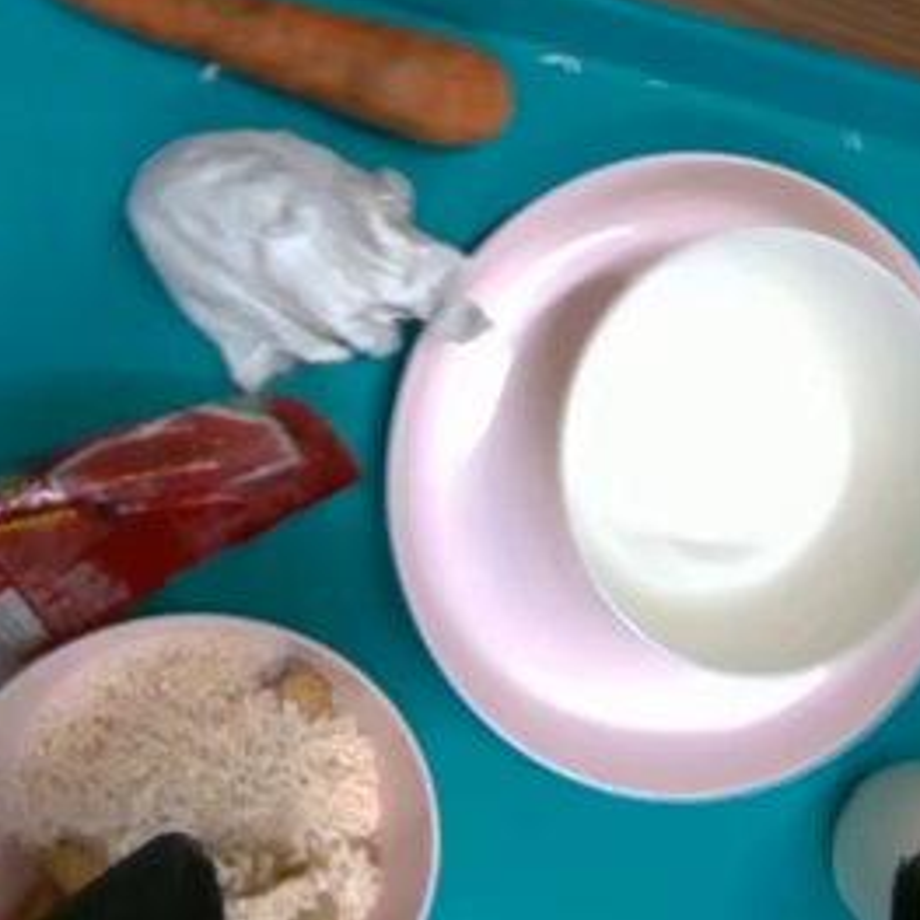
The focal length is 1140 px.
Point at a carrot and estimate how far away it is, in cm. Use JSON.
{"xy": [278, 47], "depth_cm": 28.9}
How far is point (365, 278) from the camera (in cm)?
27.6
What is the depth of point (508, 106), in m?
0.302
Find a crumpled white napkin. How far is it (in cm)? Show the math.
Location: (295, 239)
Edge pixels: (161, 280), (411, 213)
Size in the image = sqrt((411 - 161)^2 + (280 - 213)^2) = 259 px
True size ≈ 6.5 cm
Distance = focal length * true size / size in the image = 1140 * 6.5 / 259 = 28.6 cm
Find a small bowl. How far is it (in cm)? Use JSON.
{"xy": [767, 460], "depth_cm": 34.7}
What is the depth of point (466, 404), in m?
0.313
